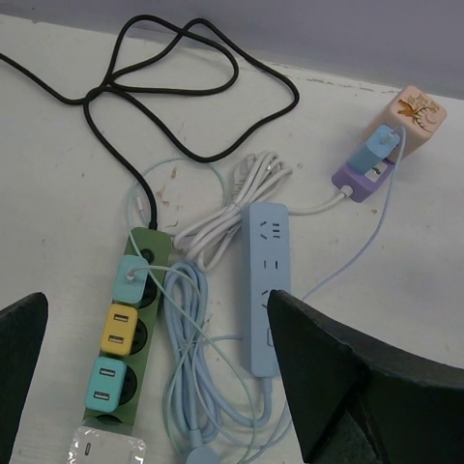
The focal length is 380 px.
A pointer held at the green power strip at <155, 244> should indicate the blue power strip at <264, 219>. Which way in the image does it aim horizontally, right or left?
right
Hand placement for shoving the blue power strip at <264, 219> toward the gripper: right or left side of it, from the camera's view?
right
